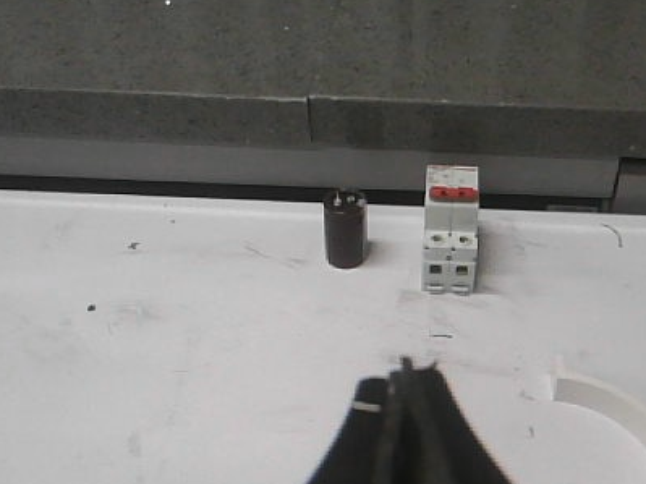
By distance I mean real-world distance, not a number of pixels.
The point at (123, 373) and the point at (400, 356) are 170 mm apart.
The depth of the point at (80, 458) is 458 mm.
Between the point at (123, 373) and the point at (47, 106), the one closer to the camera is the point at (123, 373).
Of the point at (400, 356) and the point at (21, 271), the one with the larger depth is the point at (21, 271).
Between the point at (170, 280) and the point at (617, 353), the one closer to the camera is the point at (617, 353).
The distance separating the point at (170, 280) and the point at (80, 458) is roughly 144 mm.
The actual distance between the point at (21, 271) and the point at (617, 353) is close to 408 mm.
